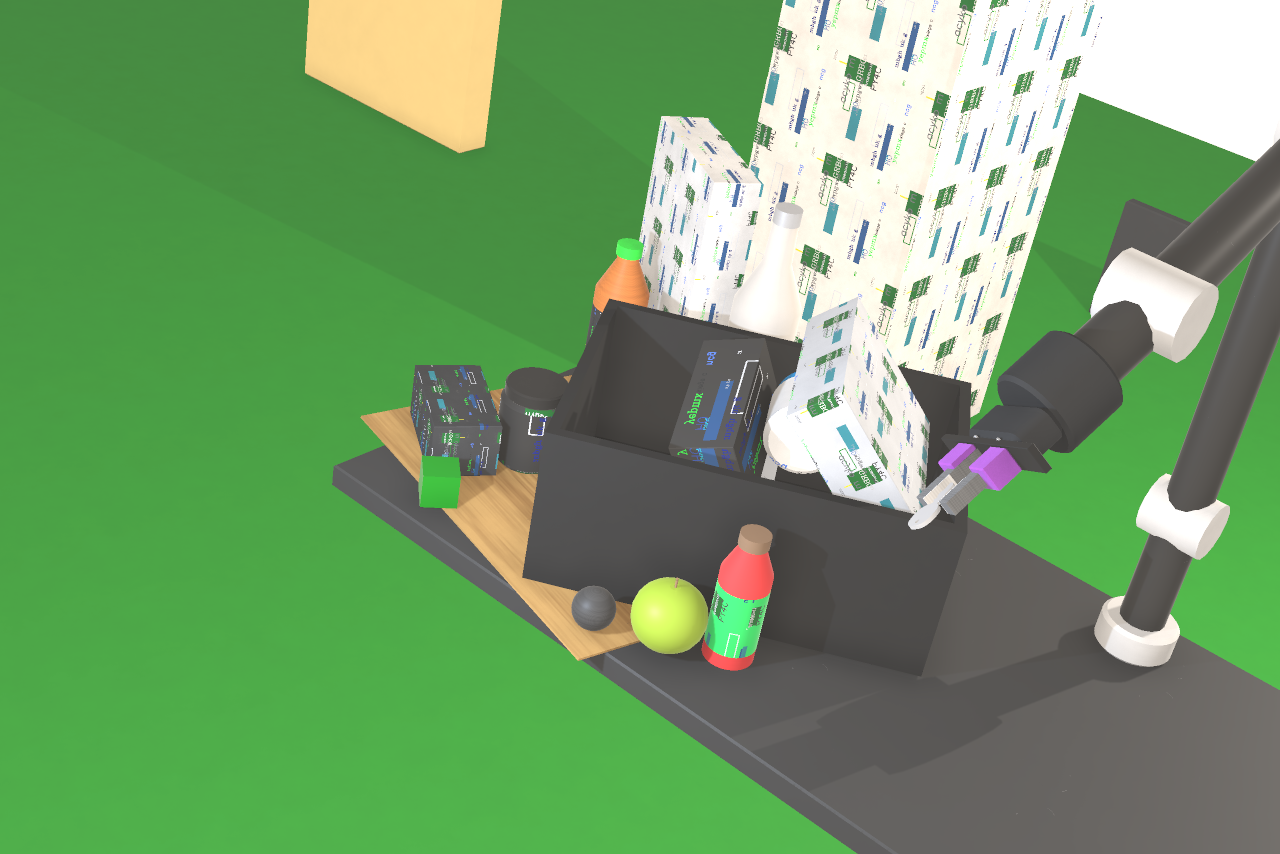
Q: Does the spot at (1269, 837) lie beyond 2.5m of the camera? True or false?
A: false
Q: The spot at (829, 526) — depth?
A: about 1.54m
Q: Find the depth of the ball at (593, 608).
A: about 1.55m
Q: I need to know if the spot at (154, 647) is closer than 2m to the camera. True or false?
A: false
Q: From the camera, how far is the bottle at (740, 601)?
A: about 1.52m
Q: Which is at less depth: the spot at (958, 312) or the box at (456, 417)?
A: the box at (456, 417)
